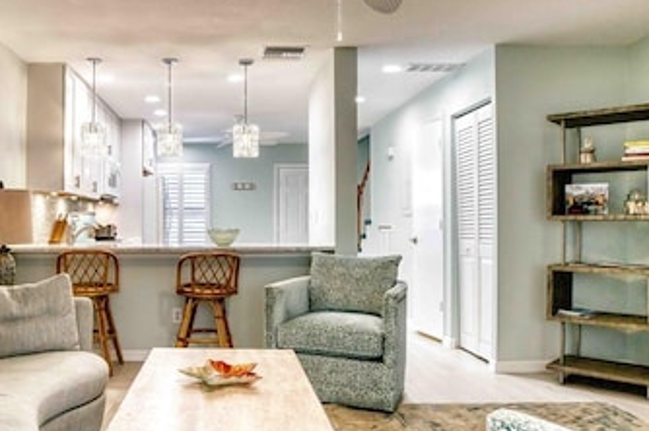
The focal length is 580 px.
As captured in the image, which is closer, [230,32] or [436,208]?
[230,32]

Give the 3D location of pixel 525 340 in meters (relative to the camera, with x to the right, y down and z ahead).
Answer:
(1.55, 0.99, 4.92)

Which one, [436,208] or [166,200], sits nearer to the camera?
[436,208]

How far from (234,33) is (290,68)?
1232 mm

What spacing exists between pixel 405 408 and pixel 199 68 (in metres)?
3.35

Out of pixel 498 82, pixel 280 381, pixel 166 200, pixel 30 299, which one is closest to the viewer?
pixel 280 381

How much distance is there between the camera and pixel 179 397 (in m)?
2.12

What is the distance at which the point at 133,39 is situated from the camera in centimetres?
418

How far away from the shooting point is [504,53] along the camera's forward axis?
4852 mm

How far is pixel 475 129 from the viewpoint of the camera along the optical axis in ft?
17.8

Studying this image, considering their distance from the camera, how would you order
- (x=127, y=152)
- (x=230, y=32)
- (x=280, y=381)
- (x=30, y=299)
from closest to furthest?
(x=280, y=381) → (x=30, y=299) → (x=230, y=32) → (x=127, y=152)

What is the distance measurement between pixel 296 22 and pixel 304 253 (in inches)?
70.7

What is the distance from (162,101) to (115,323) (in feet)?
10.0

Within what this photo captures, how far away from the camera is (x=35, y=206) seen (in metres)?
4.60

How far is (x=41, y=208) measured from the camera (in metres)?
4.76

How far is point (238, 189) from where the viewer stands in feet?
32.9

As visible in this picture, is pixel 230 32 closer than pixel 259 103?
Yes

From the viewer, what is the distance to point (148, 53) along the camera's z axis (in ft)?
15.0

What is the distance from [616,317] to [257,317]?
2643mm

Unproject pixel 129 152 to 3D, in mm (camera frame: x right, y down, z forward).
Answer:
(-2752, -888, 7713)

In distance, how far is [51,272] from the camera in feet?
14.2

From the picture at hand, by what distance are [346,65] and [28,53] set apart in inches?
104

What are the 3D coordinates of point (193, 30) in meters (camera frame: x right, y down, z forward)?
(-0.96, -1.34, 4.02)
